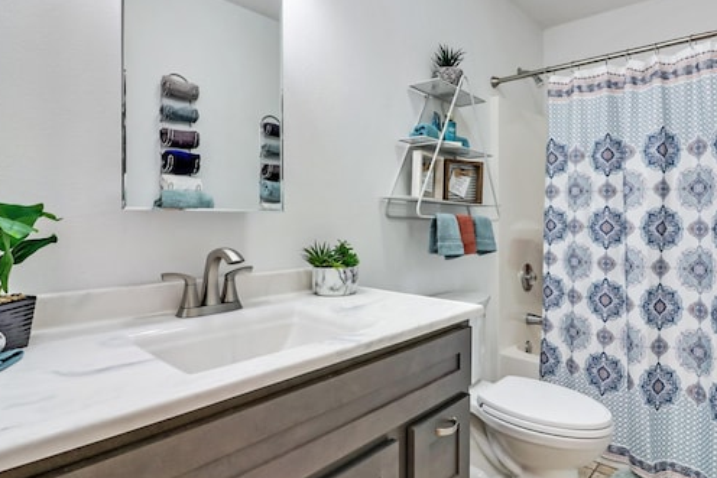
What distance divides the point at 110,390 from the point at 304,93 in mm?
1050

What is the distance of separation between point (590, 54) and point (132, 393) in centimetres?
300

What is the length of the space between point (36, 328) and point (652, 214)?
2.10 meters

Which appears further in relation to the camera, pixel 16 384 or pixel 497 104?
pixel 497 104

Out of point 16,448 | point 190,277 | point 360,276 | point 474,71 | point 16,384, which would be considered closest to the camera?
point 16,448

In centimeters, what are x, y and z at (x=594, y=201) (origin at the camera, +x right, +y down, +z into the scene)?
(110, -17, 191)

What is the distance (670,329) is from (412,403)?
144cm

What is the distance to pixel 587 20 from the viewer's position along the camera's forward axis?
2.60m

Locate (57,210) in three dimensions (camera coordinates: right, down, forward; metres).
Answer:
(-0.64, -0.06, 0.98)

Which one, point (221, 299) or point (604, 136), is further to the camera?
point (604, 136)

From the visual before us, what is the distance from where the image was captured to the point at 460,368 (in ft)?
3.56

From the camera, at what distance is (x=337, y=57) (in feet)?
4.94

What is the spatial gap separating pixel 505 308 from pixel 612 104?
1.13 meters

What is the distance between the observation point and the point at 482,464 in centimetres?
177

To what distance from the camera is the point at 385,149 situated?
170 centimetres

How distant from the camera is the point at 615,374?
1.89m

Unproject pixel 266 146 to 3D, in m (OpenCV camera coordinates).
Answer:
(-0.27, -0.28, 1.30)

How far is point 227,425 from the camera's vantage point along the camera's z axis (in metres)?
0.63

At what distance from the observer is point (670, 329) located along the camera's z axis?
5.70 ft

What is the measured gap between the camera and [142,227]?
110 cm

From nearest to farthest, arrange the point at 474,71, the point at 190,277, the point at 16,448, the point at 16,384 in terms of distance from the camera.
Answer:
the point at 16,448
the point at 16,384
the point at 190,277
the point at 474,71

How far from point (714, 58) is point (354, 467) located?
2010mm

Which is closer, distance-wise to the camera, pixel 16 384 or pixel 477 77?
pixel 16 384
